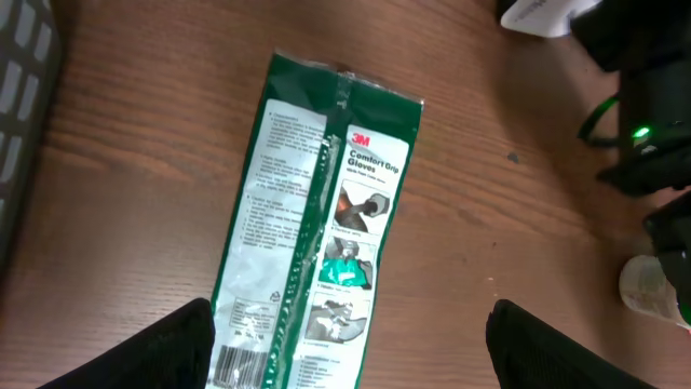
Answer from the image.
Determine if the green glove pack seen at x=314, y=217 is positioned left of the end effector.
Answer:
yes
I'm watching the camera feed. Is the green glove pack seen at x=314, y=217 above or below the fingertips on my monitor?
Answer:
above
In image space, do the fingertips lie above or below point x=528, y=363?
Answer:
above
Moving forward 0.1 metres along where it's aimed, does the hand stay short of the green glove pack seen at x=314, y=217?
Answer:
yes
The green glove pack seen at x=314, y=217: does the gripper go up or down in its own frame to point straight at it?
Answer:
down
